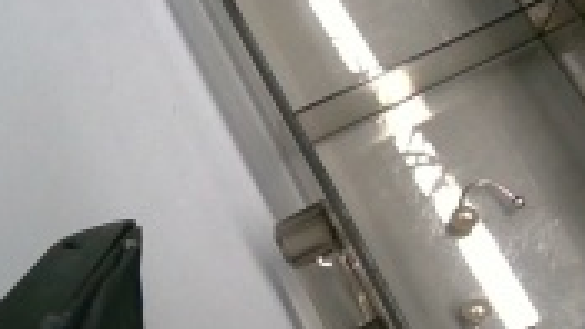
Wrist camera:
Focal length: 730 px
* **the surface at [387, 270] ↔ the surface at [467, 131] distance (mm):** 37
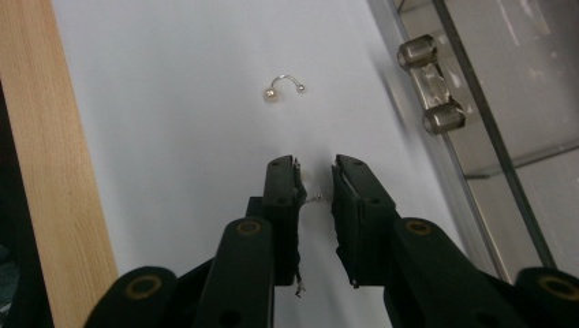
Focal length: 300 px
* **the surface at [253, 38] ↔ the surface at [193, 148] distance (mm):** 54
